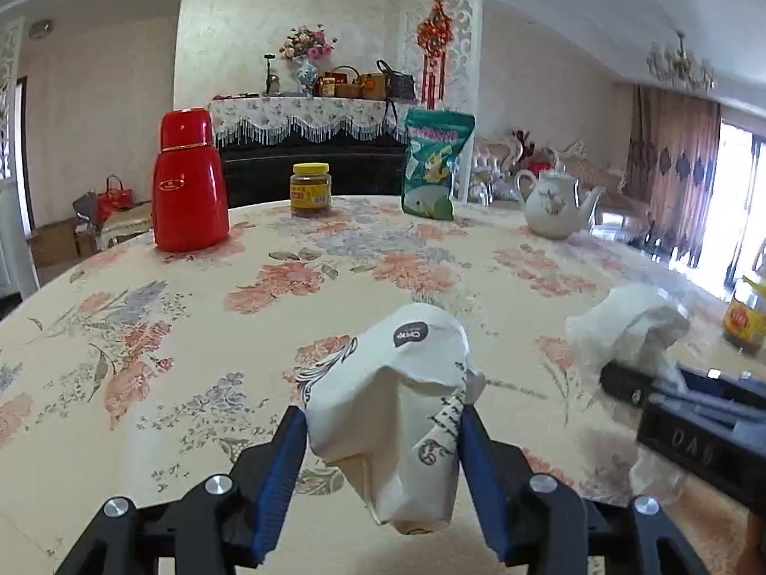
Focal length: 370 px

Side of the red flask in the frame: left.
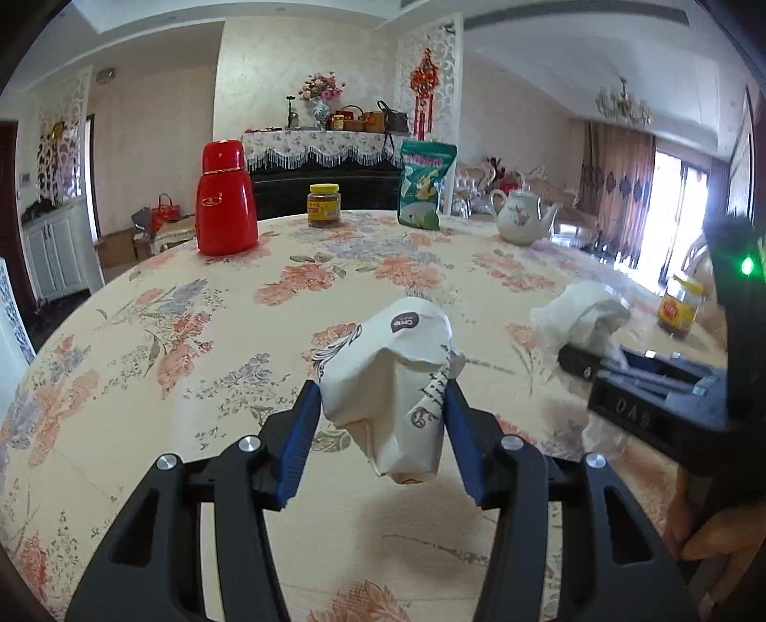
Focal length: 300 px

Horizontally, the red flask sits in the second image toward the left.
